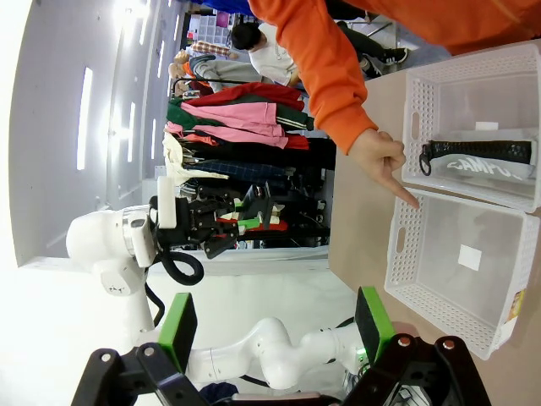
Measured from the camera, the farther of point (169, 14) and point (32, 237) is point (169, 14).
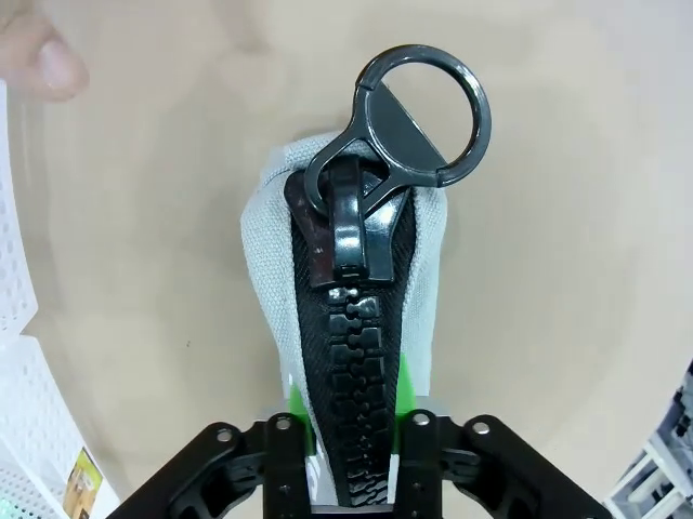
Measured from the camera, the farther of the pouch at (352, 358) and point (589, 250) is point (589, 250).
